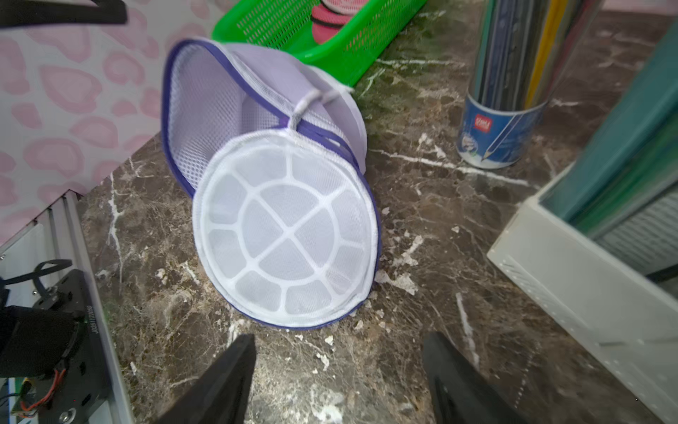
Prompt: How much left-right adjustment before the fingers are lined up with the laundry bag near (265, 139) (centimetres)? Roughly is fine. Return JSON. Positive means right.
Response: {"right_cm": -6}

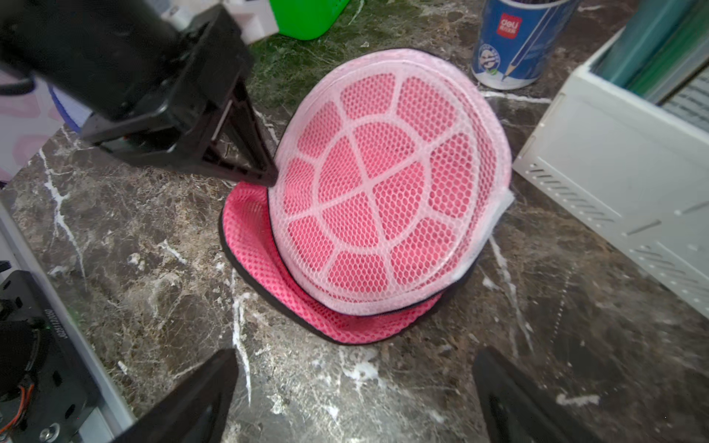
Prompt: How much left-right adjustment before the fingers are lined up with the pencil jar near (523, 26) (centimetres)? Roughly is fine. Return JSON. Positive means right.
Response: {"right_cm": 13}

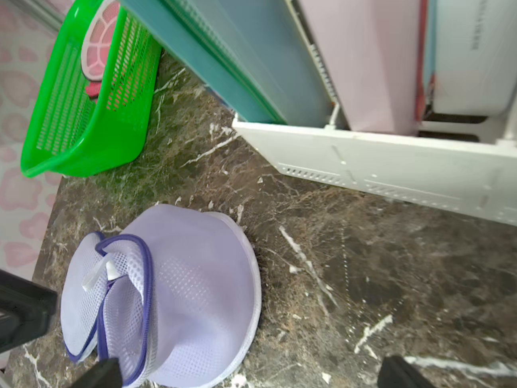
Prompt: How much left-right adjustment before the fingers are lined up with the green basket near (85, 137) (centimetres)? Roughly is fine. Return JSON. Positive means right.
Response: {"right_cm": -21}

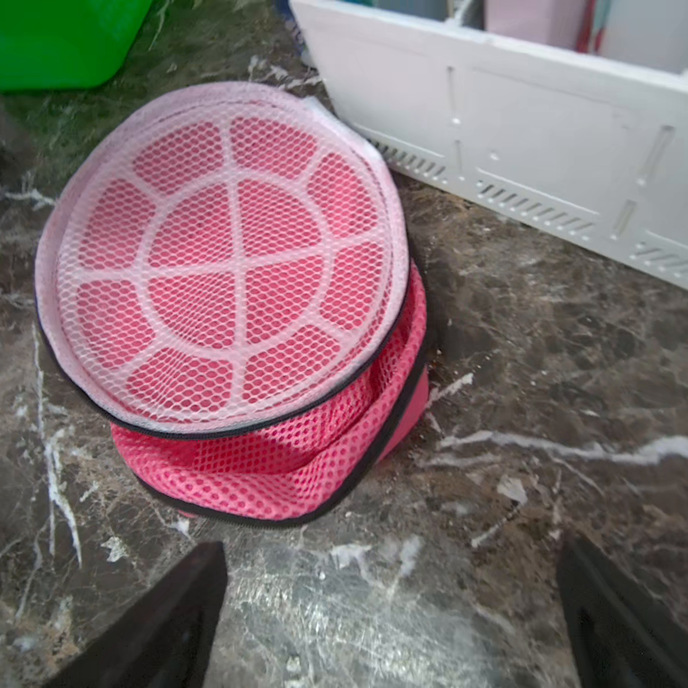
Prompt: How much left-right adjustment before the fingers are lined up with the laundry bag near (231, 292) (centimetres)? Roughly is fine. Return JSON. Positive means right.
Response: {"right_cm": -8}

